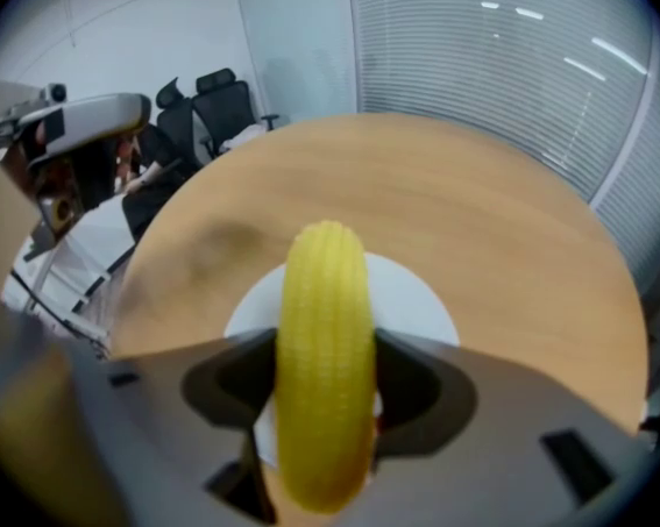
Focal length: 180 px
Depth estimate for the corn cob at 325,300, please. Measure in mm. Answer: approximately 82 millimetres
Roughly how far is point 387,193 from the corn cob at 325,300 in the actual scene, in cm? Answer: approximately 17.6 centimetres
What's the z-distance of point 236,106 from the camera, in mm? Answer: approximately 1065 millimetres
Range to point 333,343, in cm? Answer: approximately 7.7 centimetres
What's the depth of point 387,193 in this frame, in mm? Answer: approximately 203 millimetres
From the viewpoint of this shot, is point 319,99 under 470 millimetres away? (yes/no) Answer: no
